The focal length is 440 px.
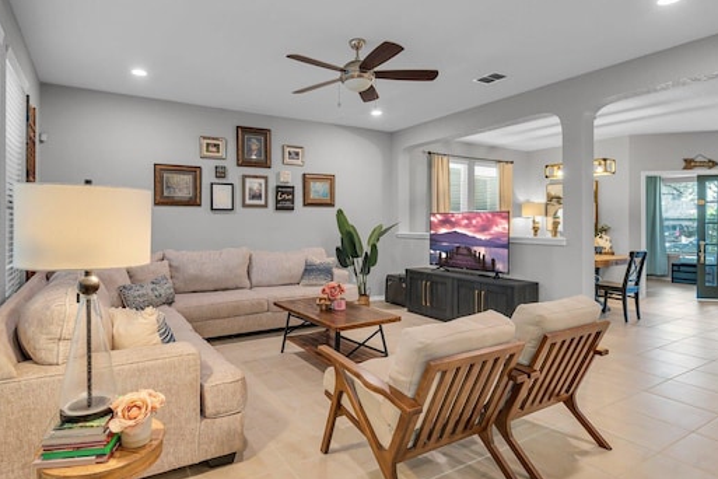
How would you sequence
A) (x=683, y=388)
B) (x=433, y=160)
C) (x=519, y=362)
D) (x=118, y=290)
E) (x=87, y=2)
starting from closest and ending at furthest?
(x=519, y=362) < (x=87, y=2) < (x=683, y=388) < (x=118, y=290) < (x=433, y=160)

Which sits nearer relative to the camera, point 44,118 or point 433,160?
point 44,118

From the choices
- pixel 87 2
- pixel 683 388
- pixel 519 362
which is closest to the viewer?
pixel 519 362

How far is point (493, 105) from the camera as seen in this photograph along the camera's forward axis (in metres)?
5.28

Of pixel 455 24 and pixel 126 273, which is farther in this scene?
pixel 126 273

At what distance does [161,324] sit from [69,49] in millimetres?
2615

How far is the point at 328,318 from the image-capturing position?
371 cm

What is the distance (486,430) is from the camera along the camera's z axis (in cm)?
219

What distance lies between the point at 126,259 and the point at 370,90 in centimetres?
257

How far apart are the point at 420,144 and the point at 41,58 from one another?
467cm

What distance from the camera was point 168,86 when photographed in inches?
178

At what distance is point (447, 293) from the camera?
18.3 feet

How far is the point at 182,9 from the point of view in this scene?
2.90 m

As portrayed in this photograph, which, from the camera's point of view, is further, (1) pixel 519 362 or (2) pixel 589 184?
(2) pixel 589 184

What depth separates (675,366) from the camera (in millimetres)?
3954

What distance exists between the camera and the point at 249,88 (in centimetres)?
464

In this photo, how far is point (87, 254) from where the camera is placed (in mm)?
1392

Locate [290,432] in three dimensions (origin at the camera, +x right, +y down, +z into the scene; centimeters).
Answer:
(-41, 114, 266)

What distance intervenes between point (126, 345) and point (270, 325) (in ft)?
8.53

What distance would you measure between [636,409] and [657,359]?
1.37m

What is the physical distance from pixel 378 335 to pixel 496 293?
141cm

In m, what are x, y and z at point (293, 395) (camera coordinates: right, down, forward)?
(-0.48, 1.11, 3.19)

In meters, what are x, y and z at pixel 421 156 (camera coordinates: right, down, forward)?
(1.03, -1.39, 7.37)
